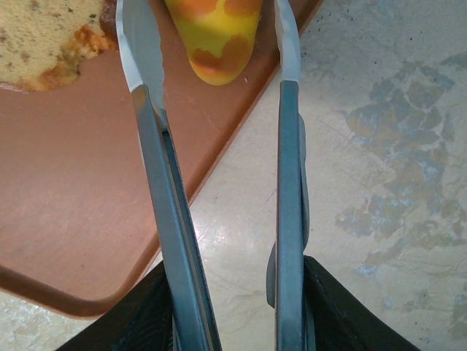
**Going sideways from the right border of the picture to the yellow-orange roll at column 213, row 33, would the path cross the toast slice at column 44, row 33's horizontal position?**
no

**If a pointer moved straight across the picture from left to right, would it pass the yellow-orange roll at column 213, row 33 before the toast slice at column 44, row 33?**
no

